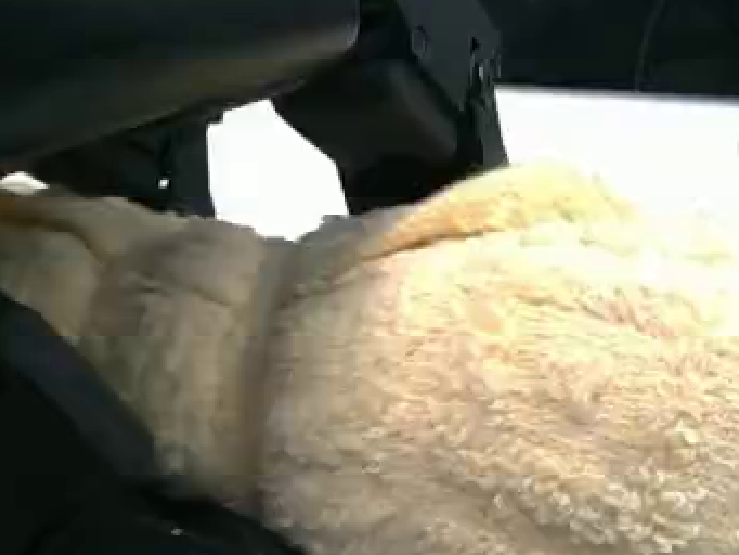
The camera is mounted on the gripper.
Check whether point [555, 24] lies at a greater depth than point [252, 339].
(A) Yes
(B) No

A

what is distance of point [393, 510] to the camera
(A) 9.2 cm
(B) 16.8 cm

A

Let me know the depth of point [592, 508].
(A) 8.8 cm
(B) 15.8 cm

A

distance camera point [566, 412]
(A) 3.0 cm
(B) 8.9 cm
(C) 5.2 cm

B

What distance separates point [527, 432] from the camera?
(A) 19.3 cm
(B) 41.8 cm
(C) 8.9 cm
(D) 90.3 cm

C

